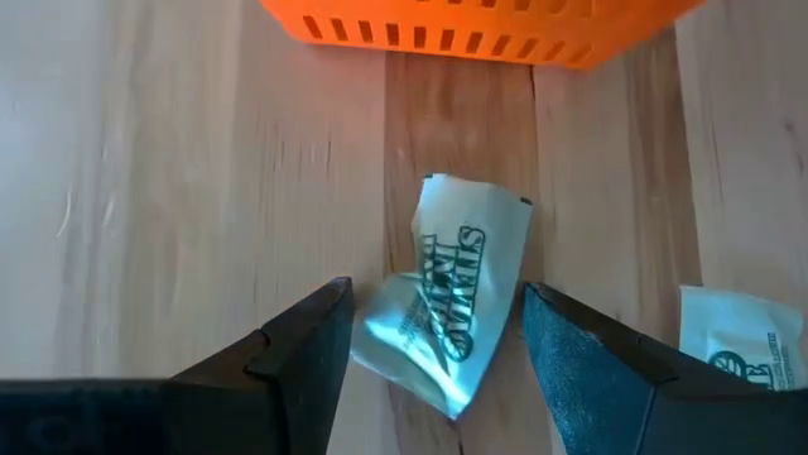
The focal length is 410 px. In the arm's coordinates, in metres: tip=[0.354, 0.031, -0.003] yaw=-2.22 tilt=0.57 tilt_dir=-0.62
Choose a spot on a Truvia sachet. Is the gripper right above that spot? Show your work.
Truvia sachet: pixel (431, 322)
Where the gripper would land: (444, 302)
Error right in the image ≈ -0.004 m
Error up in the image ≈ -0.006 m
Image right, in the arm's axes = (cos(yaw), sin(yaw)) = (cos(-2.22), sin(-2.22)) = (-0.605, -0.797)
Image up, in the arm's axes = (-sin(yaw), cos(yaw)) = (0.797, -0.605)
Move = error right · image right + error up · image up = -0.004 · (-0.605, -0.797) + (-0.006) · (0.797, -0.605) = (-0.002, 0.007) m
Goal = tip + move = (0.354, 0.031) + (-0.002, 0.007) = (0.352, 0.038) m
Length of the move = √((-0.002)² + 0.007²) = 0.007 m
Lined up (within 0.02 m)? 0.007 < 0.02, so yes
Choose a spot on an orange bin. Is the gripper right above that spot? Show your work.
Orange bin: pixel (571, 33)
Where the gripper would land: (444, 302)
Error right in the image ≈ 0.030 m
Error up in the image ≈ 0.060 m
Image right, in the arm's axes = (cos(yaw), sin(yaw)) = (cos(-2.22), sin(-2.22)) = (-0.605, -0.797)
Image up, in the arm's axes = (-sin(yaw), cos(yaw)) = (0.797, -0.605)
Move = error right · image right + error up · image up = 0.030 · (-0.605, -0.797) + 0.060 · (0.797, -0.605) = (0.030, -0.060) m
Goal = tip + move = (0.354, 0.031) + (0.030, -0.060) = (0.384, -0.029) m
Length of the move = √(0.030² + (-0.060)²) = 0.067 m
Lined up (within 0.02 m)? 0.067 ≥ 0.02, so no
